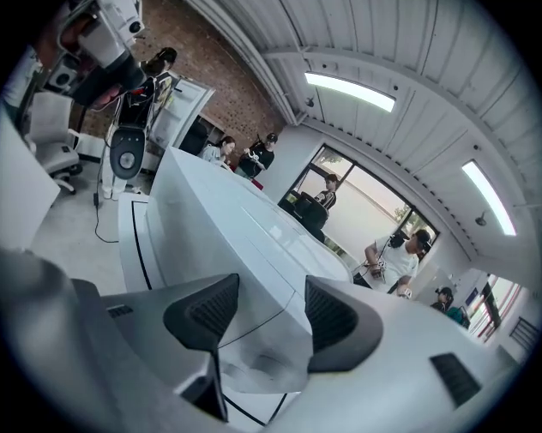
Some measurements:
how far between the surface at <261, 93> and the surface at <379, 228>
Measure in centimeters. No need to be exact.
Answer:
The vector from the surface at <261, 93> to the surface at <379, 228> has a length of 385cm.
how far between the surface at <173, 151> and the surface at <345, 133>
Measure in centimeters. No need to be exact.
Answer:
The vector from the surface at <173, 151> to the surface at <345, 133> has a length of 331cm.
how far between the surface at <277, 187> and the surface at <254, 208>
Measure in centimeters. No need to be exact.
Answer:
The vector from the surface at <277, 187> to the surface at <254, 208> has a length of 323cm.
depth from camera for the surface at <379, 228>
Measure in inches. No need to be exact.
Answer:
In camera coordinates, the surface at <379, 228> has a depth of 93in.
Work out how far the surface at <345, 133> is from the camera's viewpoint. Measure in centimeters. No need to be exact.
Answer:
The range from the camera to the surface at <345, 133> is 233cm.
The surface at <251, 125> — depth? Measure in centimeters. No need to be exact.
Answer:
In this image, the depth of the surface at <251, 125> is roughly 249cm.
